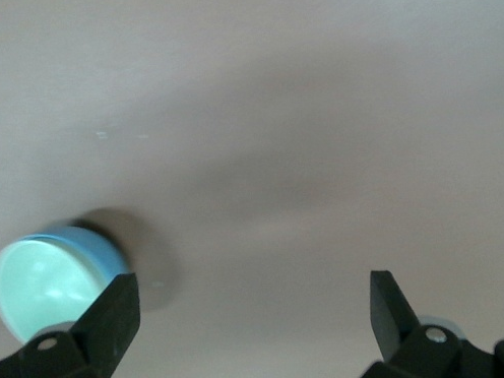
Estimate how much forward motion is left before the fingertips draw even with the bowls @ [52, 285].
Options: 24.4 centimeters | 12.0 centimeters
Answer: 24.4 centimeters
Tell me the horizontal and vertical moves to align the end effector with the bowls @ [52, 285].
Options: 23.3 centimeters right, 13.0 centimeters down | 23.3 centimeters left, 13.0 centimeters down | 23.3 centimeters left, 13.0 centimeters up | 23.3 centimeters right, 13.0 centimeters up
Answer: 23.3 centimeters left, 13.0 centimeters down
